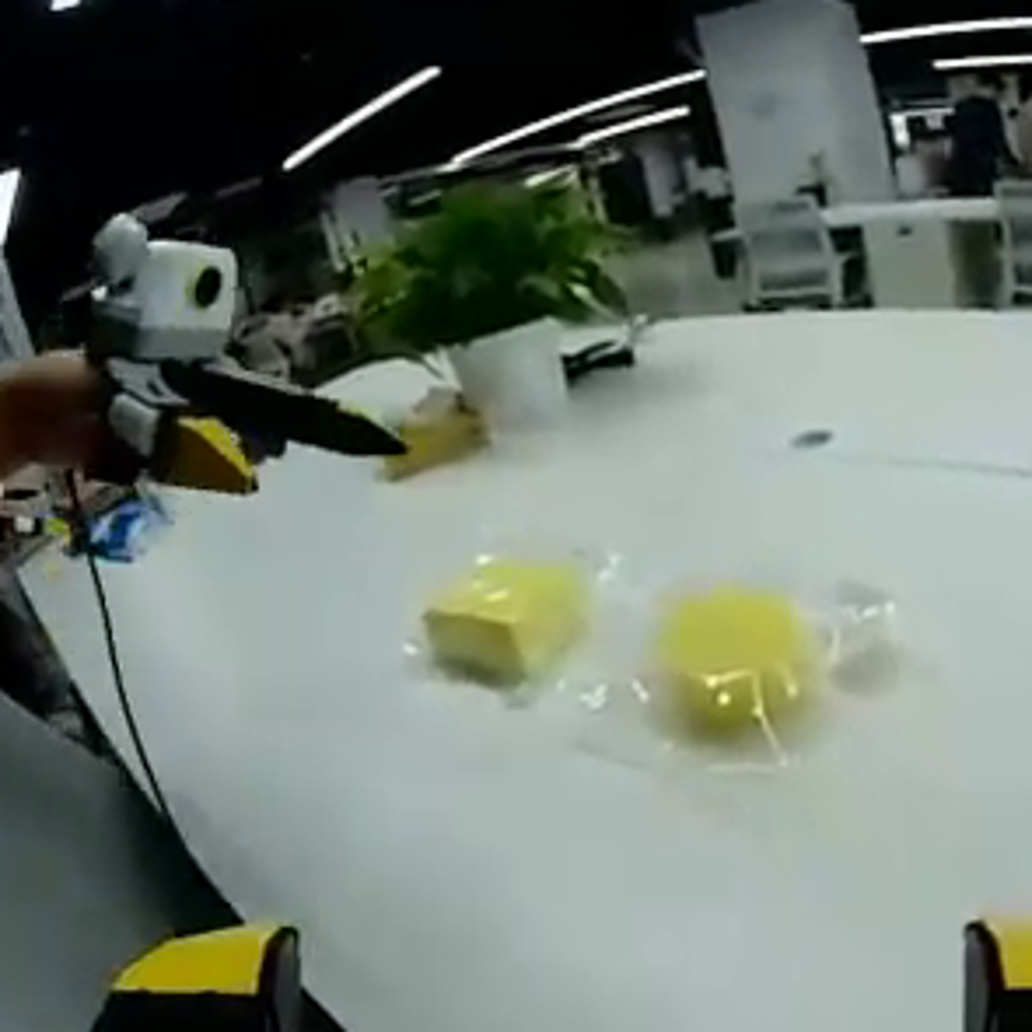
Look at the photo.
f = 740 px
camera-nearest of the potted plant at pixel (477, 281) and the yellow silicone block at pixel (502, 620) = yellow silicone block
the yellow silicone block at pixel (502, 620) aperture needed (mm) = 104
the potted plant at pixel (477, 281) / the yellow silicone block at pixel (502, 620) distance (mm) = 564
